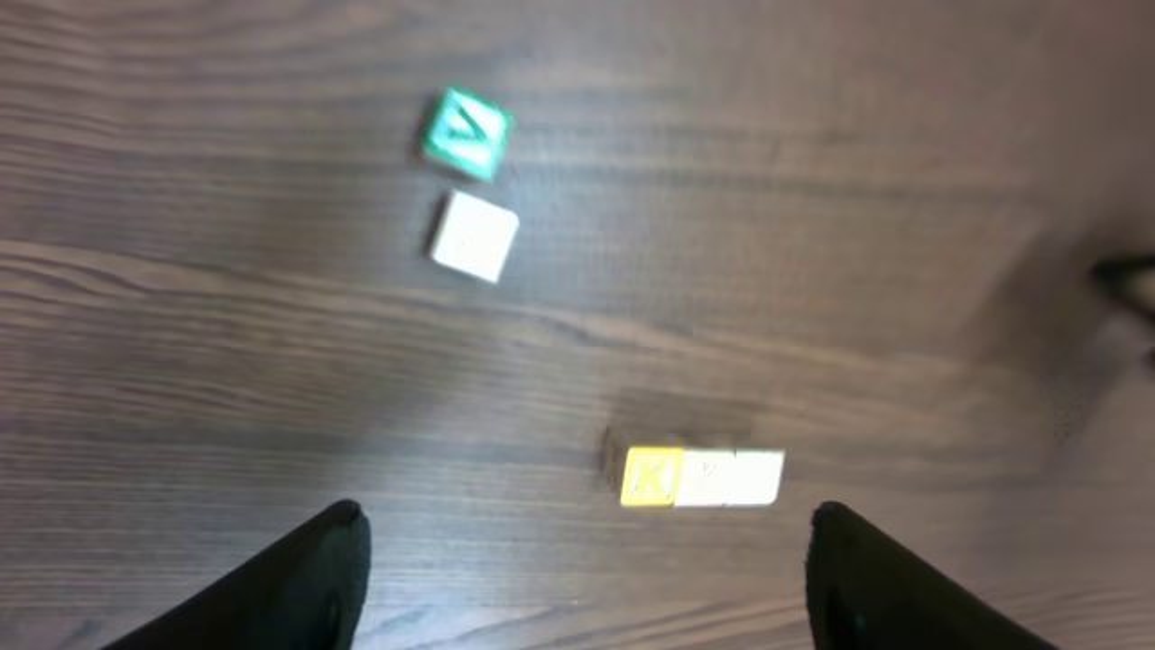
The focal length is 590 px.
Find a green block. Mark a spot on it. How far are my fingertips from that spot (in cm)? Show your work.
Where the fingertips would meet: pixel (573, 534), depth ≈ 9.5 cm
Green block: pixel (471, 125), depth ≈ 24.0 cm
Forward = object depth − fingertip depth = 24.0 − 9.5 = 14.5 cm
Right of the fingertips ≈ -4.3 cm
Down from the fingertips ≈ -11.6 cm
Distance = √(forward² + right² + down²) = √(14.5² + (-4.3)² + (-11.6)²) = 19.1 cm
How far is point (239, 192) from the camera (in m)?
0.246
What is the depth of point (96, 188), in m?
0.231
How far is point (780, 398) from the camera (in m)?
0.345
